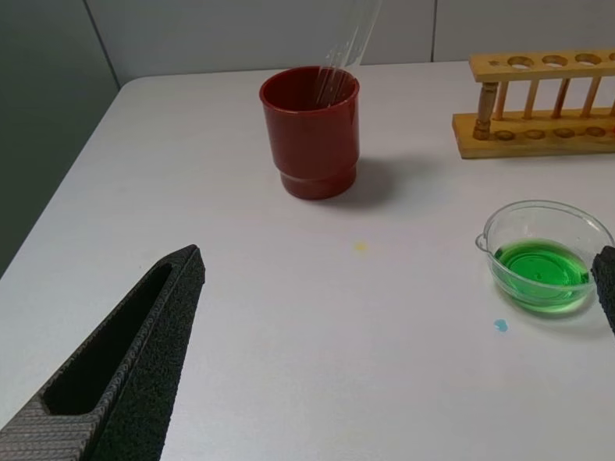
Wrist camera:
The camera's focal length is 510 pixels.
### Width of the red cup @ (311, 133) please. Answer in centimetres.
7.3 cm, roughly.

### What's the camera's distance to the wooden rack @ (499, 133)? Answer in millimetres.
I'd say 497 mm.

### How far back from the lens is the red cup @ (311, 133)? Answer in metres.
The red cup @ (311, 133) sits about 0.399 m away.

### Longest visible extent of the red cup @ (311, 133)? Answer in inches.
Somewhere around 4.5 in.

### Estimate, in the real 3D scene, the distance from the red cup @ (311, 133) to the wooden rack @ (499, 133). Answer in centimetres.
About 20.3 cm apart.

